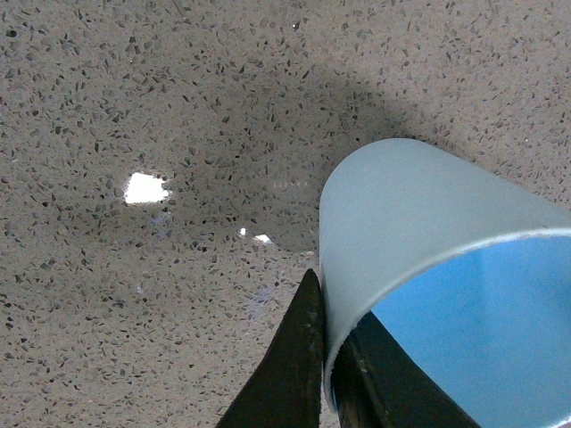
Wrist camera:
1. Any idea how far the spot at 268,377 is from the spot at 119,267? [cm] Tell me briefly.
About 10.1 cm apart.
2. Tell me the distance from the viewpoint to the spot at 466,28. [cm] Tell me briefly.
Roughly 14.5 cm from the viewpoint.
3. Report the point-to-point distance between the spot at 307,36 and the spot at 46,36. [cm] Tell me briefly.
Approximately 8.8 cm.
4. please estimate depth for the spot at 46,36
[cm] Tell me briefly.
The camera is 11.5 cm from the spot at 46,36.
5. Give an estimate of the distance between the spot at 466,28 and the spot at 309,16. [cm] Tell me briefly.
That's roughly 6.7 cm.
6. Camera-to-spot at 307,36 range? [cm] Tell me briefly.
13.2 cm.
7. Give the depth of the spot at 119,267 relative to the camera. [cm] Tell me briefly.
Looks like 14.2 cm.
